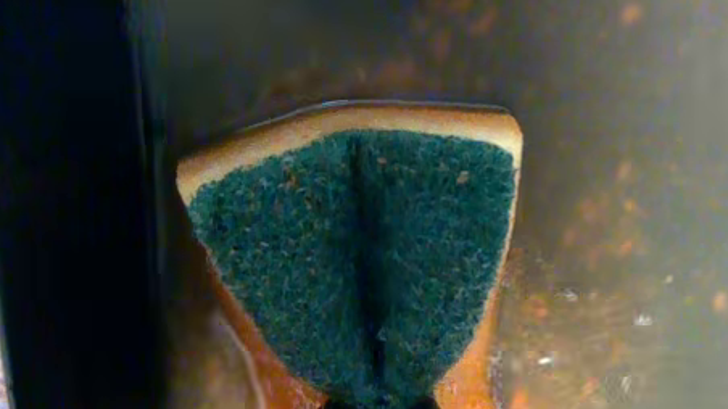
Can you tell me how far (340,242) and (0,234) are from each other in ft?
0.141

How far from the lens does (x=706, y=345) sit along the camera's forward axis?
108 mm

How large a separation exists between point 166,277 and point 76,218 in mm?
25

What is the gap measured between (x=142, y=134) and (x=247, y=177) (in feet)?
0.106

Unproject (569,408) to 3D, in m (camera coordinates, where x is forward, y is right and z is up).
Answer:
(0.109, 0.044, -0.044)

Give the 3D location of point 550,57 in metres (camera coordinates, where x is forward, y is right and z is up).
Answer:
(0.098, 0.035, 0.028)

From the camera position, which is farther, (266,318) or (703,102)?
(703,102)

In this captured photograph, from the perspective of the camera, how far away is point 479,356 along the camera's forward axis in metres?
0.107

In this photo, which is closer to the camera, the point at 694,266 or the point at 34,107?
the point at 34,107

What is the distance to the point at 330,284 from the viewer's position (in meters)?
0.079

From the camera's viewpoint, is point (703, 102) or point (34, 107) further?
point (703, 102)

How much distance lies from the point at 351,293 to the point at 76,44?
0.180 ft

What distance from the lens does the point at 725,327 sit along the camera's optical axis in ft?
0.353

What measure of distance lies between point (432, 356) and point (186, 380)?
51 millimetres

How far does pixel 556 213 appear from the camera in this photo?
4.04 inches

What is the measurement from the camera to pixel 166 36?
0.095 m

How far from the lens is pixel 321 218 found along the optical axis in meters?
0.078

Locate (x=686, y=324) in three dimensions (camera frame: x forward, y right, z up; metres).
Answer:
(0.107, 0.068, -0.025)

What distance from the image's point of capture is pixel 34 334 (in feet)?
0.220

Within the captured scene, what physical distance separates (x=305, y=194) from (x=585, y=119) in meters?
0.058

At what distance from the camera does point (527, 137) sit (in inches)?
3.96
